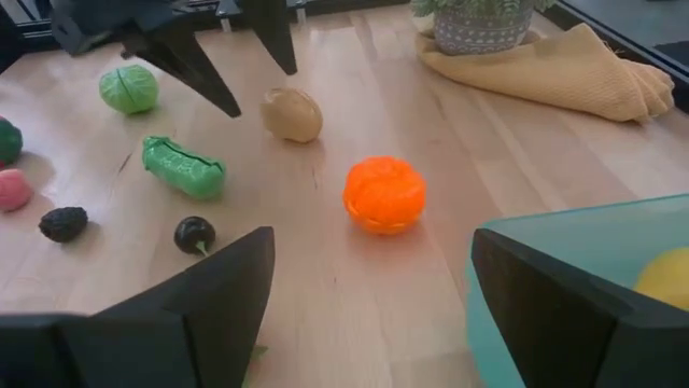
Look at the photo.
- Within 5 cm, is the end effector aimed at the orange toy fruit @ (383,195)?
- yep
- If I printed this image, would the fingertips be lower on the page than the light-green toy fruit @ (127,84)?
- Yep.
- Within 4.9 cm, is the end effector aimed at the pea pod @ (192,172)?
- nope
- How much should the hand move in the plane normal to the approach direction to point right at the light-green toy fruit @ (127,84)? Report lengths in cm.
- You'd move 21.9 cm to the left and 3.4 cm up.
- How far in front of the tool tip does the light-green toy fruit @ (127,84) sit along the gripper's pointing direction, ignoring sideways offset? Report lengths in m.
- Approx. 0.252 m.
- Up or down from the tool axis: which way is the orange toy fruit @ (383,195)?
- In the gripper's own frame, the vertical direction toward the orange toy fruit @ (383,195) is down.
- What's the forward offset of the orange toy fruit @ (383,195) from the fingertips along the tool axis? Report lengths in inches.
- Something like 3.9 in.
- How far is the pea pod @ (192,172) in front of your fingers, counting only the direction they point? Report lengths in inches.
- Around 5.6 in to go.
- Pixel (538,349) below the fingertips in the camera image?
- Yep.
